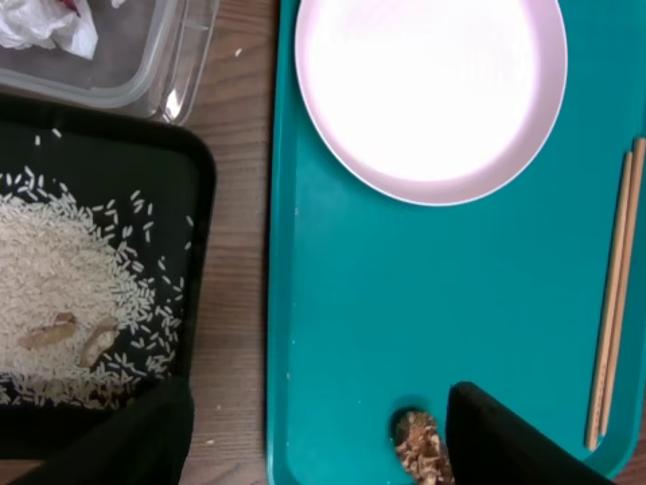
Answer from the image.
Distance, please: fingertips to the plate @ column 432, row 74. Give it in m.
about 0.261 m
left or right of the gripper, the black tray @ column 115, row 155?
left
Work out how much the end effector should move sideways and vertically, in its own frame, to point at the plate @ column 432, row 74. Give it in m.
0.076 m right, 0.045 m up
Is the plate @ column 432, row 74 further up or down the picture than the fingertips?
up
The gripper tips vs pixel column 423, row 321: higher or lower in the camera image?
lower
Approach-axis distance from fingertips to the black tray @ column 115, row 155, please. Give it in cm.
about 18.3 cm
